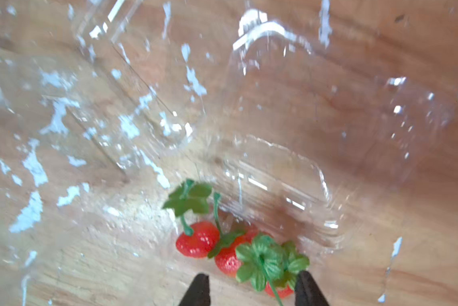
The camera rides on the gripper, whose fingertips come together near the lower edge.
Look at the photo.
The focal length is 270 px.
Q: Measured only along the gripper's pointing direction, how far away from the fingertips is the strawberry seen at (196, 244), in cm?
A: 5.1 cm.
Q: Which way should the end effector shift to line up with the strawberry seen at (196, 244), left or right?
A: Left.
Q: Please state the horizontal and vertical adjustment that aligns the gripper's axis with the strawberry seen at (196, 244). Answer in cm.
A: 3.5 cm left, 3.5 cm down.
